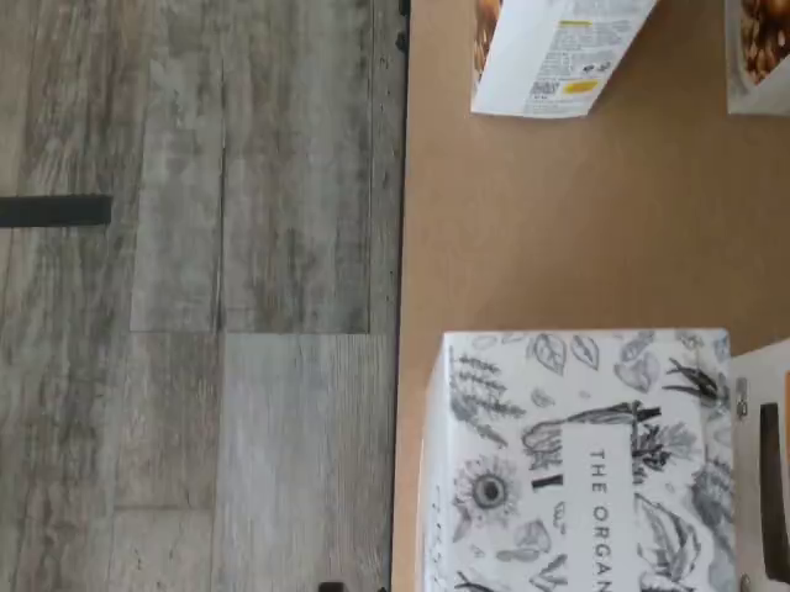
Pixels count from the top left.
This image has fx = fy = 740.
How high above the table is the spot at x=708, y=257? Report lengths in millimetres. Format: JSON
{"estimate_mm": 0}
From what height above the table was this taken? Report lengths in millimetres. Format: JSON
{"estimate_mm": 349}
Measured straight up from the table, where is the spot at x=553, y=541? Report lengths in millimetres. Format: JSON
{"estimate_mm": 188}
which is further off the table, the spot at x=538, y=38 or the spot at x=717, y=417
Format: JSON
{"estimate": "spot at x=717, y=417"}
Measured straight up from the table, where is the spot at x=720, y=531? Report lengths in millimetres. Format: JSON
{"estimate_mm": 189}
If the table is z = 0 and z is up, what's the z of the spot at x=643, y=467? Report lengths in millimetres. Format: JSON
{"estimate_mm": 188}
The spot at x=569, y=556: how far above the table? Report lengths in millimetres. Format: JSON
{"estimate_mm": 188}
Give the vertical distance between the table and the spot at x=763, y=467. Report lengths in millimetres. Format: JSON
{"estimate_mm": 36}
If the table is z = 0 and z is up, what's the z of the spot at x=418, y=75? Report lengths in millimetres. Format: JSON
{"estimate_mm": 0}
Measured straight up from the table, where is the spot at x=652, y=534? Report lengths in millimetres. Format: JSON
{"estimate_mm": 189}
